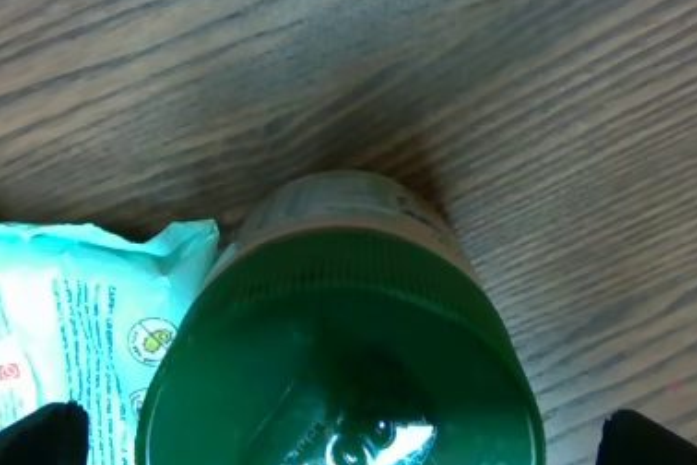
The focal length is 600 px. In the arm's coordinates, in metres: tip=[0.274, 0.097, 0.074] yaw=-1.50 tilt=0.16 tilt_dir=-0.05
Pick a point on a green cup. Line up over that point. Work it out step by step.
Green cup: pixel (342, 436)
Where the gripper would land: (345, 438)
Offset right in the image: about -0.001 m
Offset up in the image: about 0.004 m
Image right, in the arm's axes = (cos(yaw), sin(yaw)) = (cos(-1.50), sin(-1.50)) = (0.071, -0.997)
Image up, in the arm's axes = (-sin(yaw), cos(yaw)) = (0.997, 0.071)
Move = offset right * image right + offset up * image up = -0.001 * (0.071, -0.997) + 0.004 * (0.997, 0.071) = (0.004, 0.001) m
Goal = tip + move = (0.274, 0.097) + (0.004, 0.001) = (0.278, 0.098) m
Distance to move = sqrt(0.004^2 + 0.001^2) = 0.004 m
Lined up to begin with (within 0.02 m)? 0.004 < 0.02, so yes
